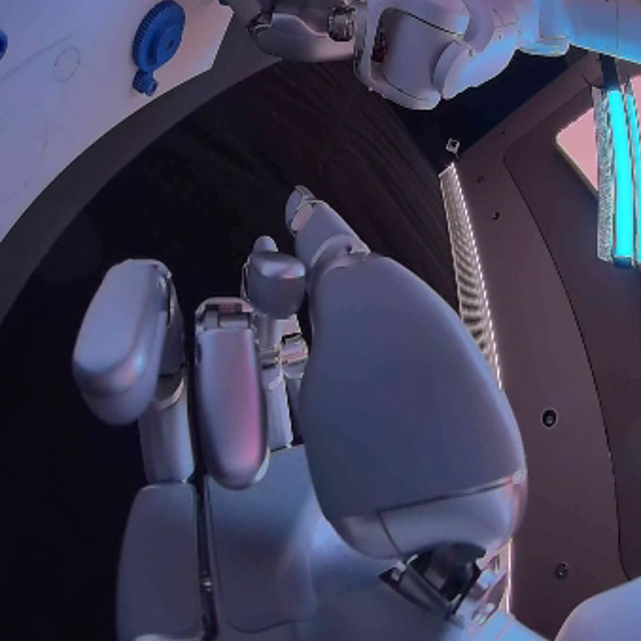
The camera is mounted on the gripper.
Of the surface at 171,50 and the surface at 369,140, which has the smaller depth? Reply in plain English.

The surface at 171,50, I think.

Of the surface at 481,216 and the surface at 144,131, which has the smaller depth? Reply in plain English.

The surface at 144,131, I think.

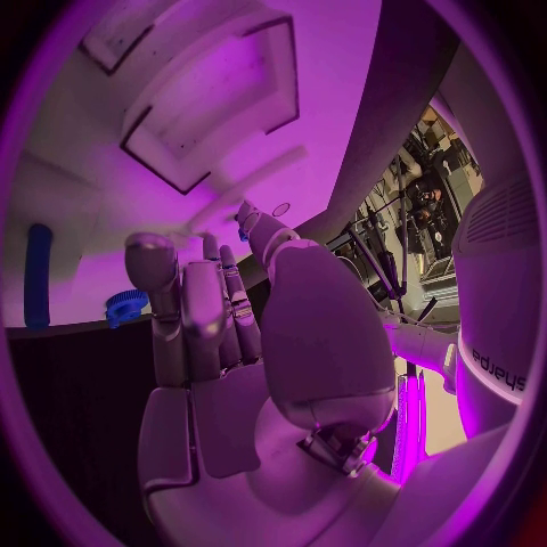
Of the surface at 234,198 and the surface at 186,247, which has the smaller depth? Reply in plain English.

The surface at 234,198, I think.

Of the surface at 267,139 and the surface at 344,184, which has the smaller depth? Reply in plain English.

The surface at 267,139, I think.

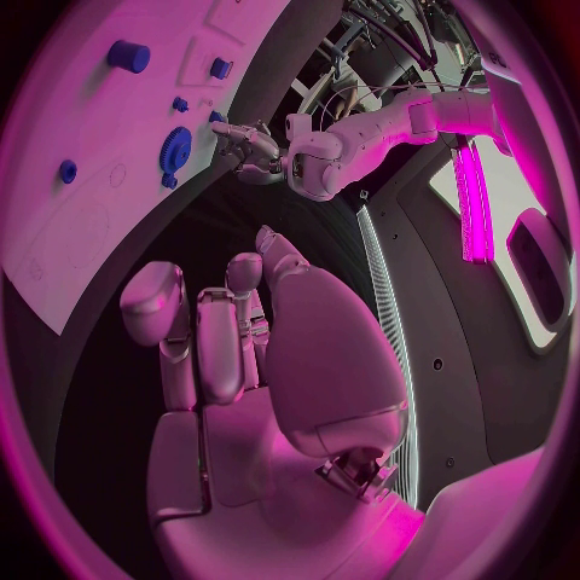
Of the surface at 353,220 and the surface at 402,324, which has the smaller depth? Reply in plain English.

The surface at 402,324, I think.

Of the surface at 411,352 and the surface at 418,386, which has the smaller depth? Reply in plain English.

The surface at 418,386, I think.

